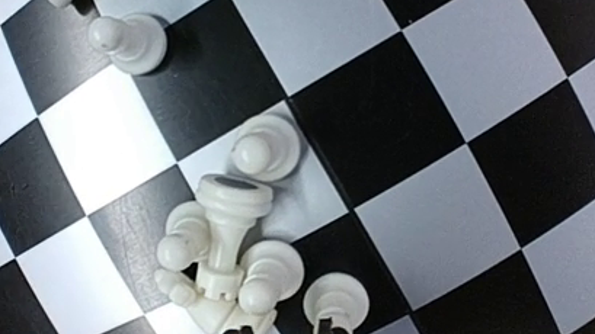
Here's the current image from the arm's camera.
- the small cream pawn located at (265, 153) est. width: 1.5cm
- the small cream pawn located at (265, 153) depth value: 11.1cm
